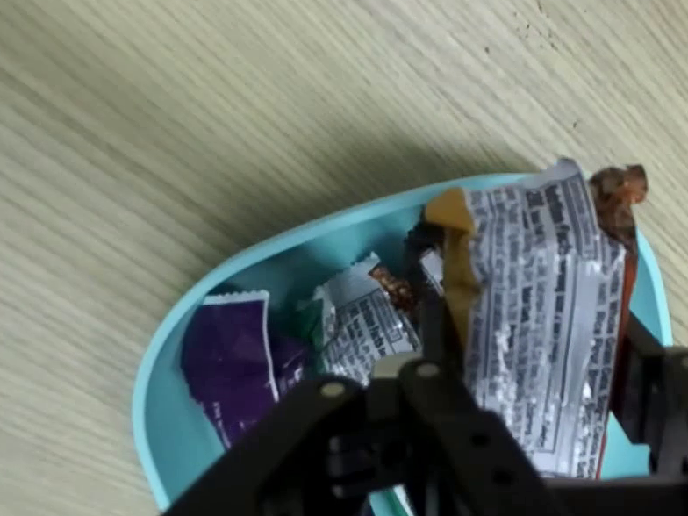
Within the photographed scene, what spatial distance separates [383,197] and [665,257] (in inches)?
4.61

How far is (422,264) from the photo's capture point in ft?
0.610

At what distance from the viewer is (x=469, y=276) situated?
0.135m

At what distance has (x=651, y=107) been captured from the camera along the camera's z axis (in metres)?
0.218

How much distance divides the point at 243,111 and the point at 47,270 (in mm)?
80

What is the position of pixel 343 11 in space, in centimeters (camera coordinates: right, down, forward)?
(0.0, -7.3, 19.5)

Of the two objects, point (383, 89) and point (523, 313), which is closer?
point (523, 313)

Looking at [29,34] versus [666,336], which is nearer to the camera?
[29,34]

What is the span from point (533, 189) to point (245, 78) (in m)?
0.099

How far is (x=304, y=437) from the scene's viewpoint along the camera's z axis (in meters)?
0.106

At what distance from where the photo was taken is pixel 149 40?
191 mm

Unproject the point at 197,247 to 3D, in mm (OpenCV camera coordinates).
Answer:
(-47, -3, 215)

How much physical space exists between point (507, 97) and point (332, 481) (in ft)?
0.471

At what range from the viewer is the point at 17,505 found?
242 millimetres

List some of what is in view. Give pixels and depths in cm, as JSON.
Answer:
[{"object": "table", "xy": [189, 134], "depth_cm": 20.2}, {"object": "wrapper", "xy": [539, 335], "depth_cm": 13.3}]

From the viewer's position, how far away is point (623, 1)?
203 millimetres

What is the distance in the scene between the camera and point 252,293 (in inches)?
7.95

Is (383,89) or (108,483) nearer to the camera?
(383,89)
